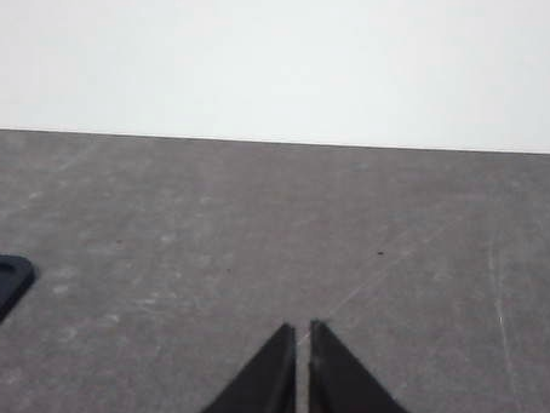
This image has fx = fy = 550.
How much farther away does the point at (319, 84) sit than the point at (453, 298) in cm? 30 cm.
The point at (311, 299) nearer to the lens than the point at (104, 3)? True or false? True.
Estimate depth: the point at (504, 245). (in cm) 49 cm.
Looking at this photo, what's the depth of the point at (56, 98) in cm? 73 cm.
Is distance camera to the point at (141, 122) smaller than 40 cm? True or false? False.
